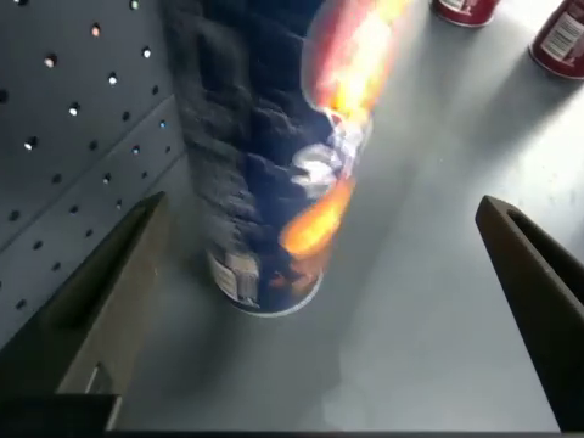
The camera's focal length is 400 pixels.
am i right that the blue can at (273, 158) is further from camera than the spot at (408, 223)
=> No
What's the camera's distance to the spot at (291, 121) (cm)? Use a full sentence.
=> The spot at (291, 121) sits 11 cm from the camera.
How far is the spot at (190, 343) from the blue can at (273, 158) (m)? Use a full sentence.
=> The distance separating the spot at (190, 343) and the blue can at (273, 158) is roughly 0.13 m.
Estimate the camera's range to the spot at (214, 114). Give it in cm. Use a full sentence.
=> The z-distance from the camera to the spot at (214, 114) is 12 cm.
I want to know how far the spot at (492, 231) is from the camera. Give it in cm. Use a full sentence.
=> The distance from the camera to the spot at (492, 231) is 12 cm.
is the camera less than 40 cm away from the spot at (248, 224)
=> Yes
